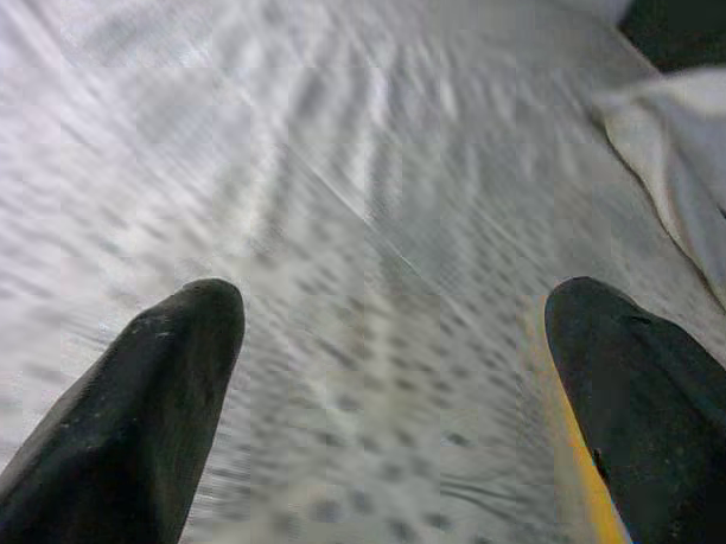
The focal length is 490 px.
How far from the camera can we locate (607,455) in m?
0.078

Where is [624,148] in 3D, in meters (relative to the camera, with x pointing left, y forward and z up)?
(-0.296, 0.541, 0.140)

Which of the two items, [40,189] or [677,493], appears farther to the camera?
[40,189]

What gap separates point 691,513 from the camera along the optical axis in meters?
0.061

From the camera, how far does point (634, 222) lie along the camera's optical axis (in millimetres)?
448

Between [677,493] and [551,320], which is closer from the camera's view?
[677,493]

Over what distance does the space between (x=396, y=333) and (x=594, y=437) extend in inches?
6.36

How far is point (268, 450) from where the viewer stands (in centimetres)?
17.9

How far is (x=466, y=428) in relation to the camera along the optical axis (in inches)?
8.47

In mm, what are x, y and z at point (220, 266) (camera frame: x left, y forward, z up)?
(70, 236, 3)

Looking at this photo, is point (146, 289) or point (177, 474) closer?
point (177, 474)

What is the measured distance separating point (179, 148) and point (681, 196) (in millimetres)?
440

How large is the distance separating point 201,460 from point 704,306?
16.86 inches

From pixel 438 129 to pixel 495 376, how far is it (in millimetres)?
264

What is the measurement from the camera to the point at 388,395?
214 millimetres

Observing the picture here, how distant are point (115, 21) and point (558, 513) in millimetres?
448

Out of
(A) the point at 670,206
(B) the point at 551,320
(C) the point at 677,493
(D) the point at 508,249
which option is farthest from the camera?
(A) the point at 670,206

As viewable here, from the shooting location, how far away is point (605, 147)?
56.3 cm

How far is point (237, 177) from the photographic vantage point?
29.1 centimetres

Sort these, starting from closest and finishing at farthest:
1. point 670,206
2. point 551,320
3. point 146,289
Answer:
point 551,320, point 146,289, point 670,206

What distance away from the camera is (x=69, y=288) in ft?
0.659

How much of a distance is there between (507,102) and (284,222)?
385 mm

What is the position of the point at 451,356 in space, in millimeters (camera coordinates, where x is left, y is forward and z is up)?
(-45, 243, -43)
